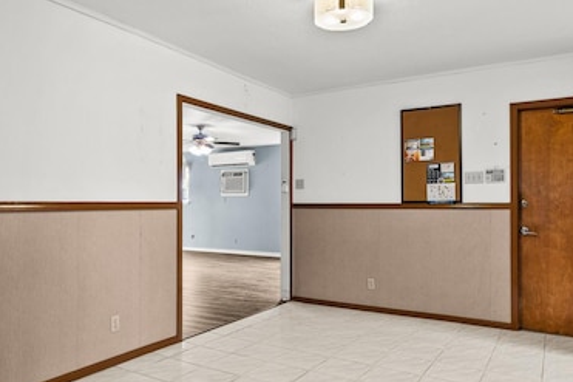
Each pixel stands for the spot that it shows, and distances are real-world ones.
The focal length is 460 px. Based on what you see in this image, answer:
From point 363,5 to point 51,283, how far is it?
2.58 meters

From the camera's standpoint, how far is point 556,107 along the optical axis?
431 cm

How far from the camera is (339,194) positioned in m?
5.33

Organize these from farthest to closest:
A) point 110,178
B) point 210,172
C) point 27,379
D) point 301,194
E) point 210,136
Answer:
point 210,172 → point 210,136 → point 301,194 → point 110,178 → point 27,379

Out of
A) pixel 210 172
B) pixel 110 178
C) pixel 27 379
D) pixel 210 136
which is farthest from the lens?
pixel 210 172

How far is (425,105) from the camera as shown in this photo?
4873 mm

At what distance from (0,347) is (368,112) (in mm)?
4078

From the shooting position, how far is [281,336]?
13.4 ft

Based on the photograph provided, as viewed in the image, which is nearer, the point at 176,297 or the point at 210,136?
the point at 176,297

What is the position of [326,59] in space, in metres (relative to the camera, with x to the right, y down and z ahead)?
(0.37, -1.22, 4.33)

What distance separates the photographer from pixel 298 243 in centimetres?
558

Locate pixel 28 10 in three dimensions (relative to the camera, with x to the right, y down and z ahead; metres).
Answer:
(-1.60, -1.11, 2.81)

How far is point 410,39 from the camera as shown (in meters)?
3.83

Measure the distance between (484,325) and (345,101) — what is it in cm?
278

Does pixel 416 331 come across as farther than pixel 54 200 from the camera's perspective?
Yes

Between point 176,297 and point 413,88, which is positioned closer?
point 176,297

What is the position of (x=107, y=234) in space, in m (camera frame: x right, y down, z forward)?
(-1.30, 0.32, 3.26)

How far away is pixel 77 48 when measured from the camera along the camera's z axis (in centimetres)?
311

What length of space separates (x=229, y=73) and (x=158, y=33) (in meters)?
1.11

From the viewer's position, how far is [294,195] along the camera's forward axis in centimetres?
567

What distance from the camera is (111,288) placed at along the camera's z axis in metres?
3.28

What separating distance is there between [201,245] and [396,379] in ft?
28.2

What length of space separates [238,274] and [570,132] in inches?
203
